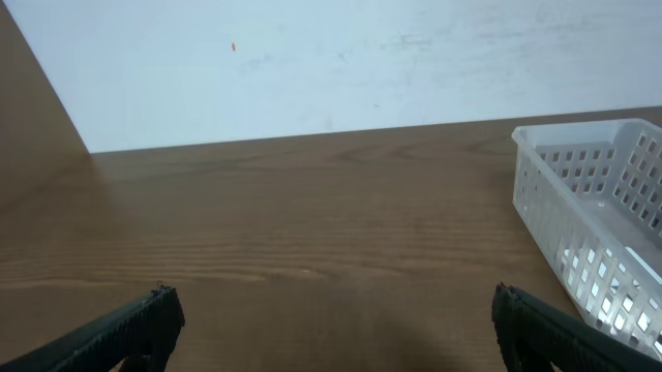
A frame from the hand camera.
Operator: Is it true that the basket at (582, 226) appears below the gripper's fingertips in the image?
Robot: no
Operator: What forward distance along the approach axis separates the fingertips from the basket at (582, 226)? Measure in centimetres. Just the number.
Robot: 13.2
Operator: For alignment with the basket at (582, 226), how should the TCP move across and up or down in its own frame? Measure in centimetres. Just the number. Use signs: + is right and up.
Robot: (18.0, -5.9)
